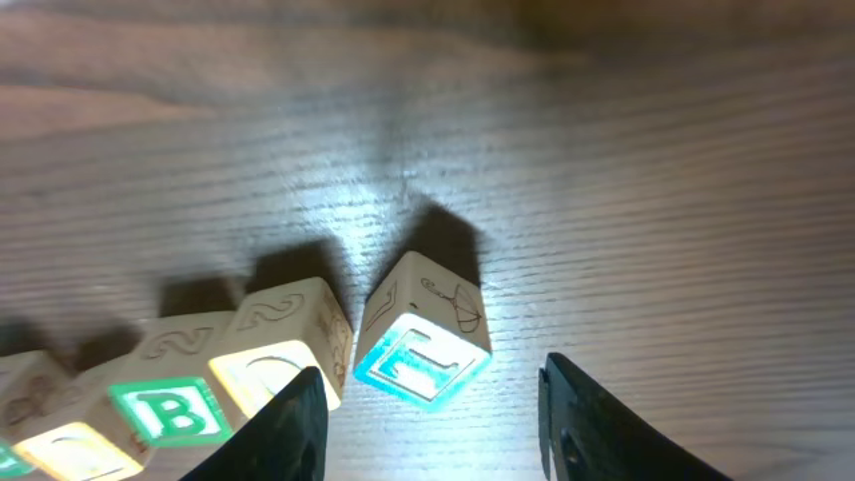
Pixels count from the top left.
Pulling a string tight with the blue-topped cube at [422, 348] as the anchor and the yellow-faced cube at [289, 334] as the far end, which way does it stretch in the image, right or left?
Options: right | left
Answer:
left
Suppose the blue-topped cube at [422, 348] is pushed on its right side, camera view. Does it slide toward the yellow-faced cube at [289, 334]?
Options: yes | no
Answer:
yes
